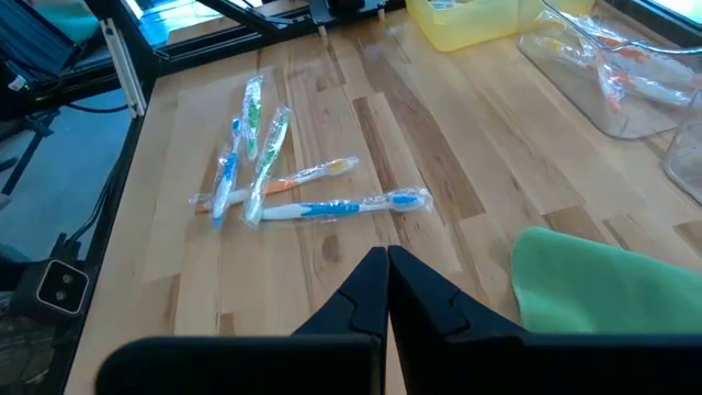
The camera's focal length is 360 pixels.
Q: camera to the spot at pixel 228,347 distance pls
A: 3.4 cm
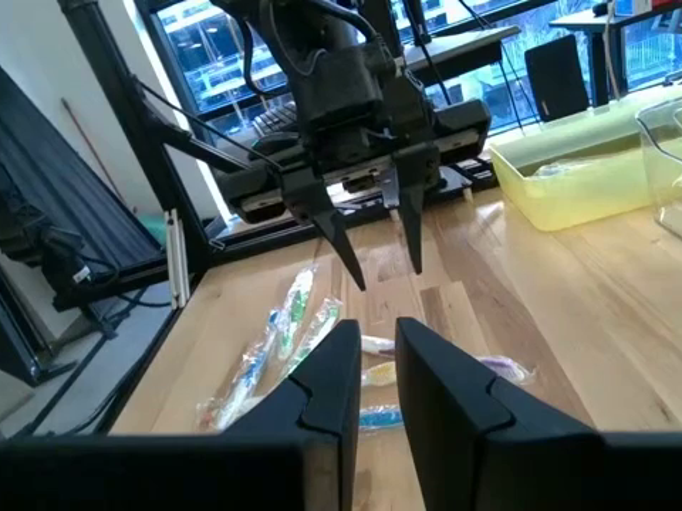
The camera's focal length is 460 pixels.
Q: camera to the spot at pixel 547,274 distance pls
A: 43.1 cm
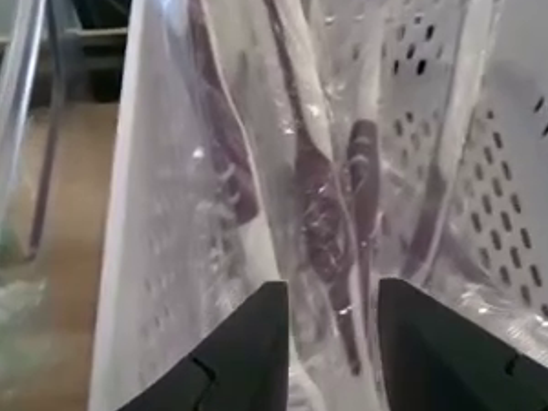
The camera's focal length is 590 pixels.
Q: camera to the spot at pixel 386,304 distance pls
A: 9.6 cm
